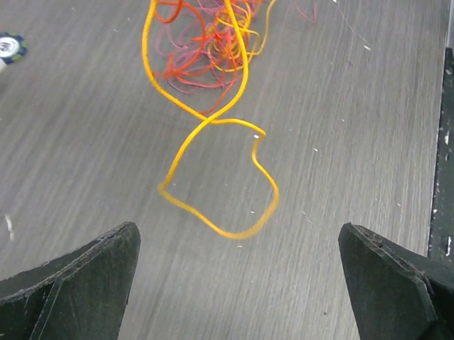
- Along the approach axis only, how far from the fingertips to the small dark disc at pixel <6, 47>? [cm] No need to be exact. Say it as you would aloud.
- Twenty-six centimetres
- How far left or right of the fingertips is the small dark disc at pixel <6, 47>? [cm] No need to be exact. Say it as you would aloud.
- Left by twenty-six centimetres
